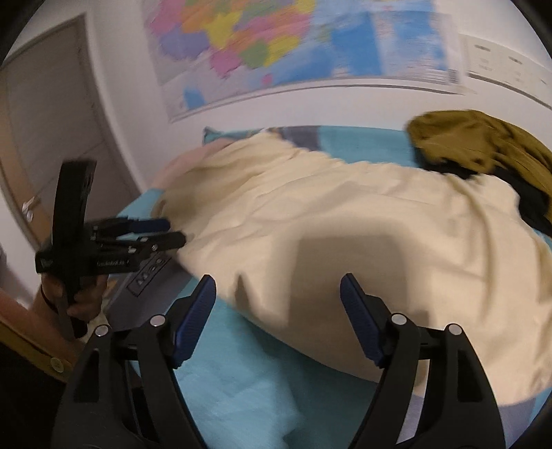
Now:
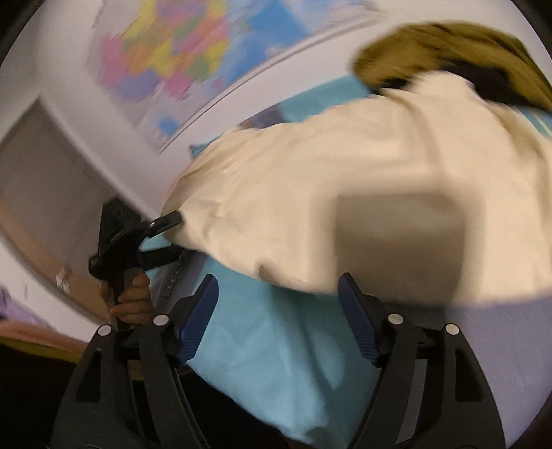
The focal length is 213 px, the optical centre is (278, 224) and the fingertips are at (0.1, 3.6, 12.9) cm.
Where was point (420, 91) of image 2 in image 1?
[482, 193]
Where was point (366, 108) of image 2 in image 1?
[429, 186]
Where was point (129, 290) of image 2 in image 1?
[91, 289]
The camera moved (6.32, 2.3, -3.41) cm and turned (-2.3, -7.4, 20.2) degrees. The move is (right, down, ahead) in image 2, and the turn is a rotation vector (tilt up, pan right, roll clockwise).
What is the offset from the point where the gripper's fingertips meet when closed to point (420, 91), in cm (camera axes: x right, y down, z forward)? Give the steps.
Match in image 1: (482, 193)
Lens distortion: too large to triangulate
Estimated depth ~ 14.8 cm
Right of the camera ~ 14.4 cm
Down from the camera ~ -13.5 cm
From the fingertips = (right, down, depth) - fingertips = (14.4, -13.5, 14.8) - (0.1, 3.6, 12.9) = (14.3, -17.1, 1.9) cm
Is that point where the fingertips would close? no
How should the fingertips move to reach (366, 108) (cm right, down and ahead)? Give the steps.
Match in image 1: (429, 186)
Lens distortion: too large to triangulate
Estimated depth ~ 19.4 cm
Right of the camera ~ 9.7 cm
Down from the camera ~ -12.7 cm
From the fingertips = (right, down, depth) - fingertips = (9.7, -12.7, 19.4) - (0.1, 3.6, 12.9) = (9.6, -16.3, 6.5) cm
Is that point where the fingertips would close? no
